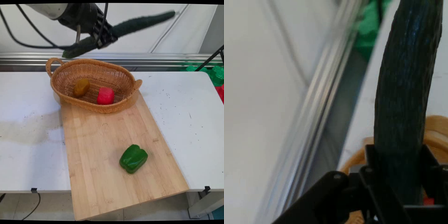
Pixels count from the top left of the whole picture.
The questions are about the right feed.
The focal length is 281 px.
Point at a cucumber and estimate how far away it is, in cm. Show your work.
Position in the image: (408, 102)
Endpoints: (375, 95), (427, 102)
Apparent size = sqrt((427 - 375)**2 + (102 - 95)**2) = 52 px
Real size ~ 2.9 cm
Distance from the camera = focal length * real size / apparent size = 281 * 2.9 / 52 = 15.7 cm
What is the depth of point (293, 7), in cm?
75.6
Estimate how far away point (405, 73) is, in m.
0.149
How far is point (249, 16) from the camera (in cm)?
64.7
